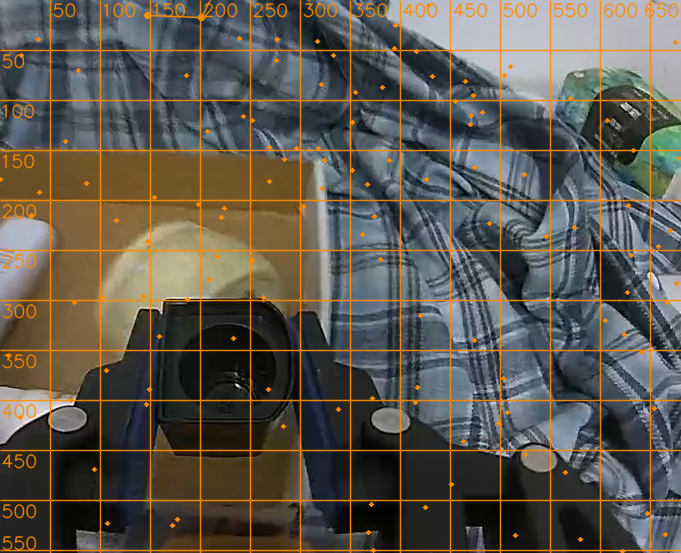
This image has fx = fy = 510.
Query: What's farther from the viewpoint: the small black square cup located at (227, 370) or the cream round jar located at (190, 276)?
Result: cream round jar
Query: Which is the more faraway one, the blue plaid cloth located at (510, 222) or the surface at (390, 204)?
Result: surface at (390, 204)
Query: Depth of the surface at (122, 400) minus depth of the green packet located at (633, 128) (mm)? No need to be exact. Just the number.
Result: -240
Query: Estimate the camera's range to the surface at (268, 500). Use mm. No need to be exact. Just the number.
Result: 195
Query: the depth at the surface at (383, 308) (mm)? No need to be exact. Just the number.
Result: 260
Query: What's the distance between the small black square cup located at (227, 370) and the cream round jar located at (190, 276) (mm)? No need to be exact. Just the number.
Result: 63
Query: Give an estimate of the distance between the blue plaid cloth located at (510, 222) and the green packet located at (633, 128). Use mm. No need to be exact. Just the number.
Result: 171
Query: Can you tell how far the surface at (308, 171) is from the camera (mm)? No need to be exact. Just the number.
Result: 274
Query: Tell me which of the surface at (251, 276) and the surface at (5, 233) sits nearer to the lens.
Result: surface at (251, 276)
